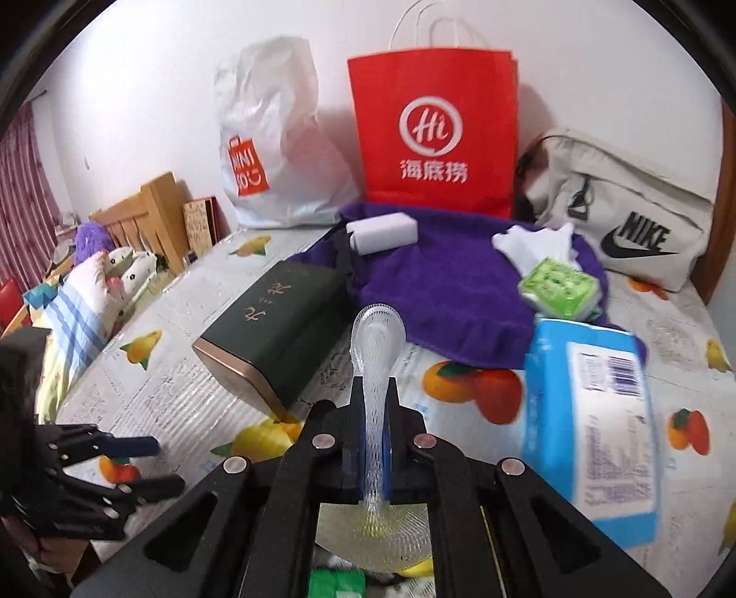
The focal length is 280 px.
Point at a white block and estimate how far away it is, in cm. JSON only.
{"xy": [382, 235], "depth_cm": 33.6}
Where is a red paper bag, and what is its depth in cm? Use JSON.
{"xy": [435, 134], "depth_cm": 31.8}
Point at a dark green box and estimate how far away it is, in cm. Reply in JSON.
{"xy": [272, 331], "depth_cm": 19.0}
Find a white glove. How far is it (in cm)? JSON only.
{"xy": [536, 244], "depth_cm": 27.4}
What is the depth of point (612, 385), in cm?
12.6
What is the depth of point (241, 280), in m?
0.360
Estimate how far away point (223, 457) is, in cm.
17.9
